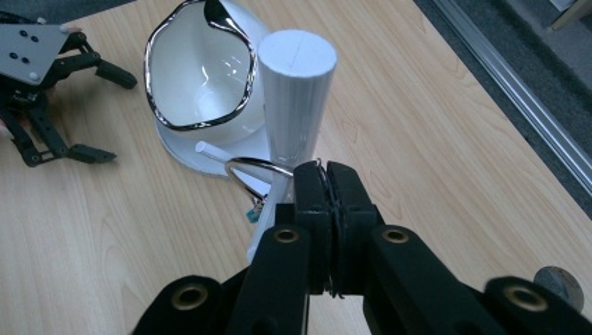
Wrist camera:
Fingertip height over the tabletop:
0.214 metres
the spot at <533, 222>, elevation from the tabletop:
0.000 metres
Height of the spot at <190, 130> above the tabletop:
0.080 metres
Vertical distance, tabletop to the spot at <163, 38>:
0.084 metres
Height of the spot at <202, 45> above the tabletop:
0.063 metres
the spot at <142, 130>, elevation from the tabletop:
0.000 metres
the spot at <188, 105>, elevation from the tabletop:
0.031 metres
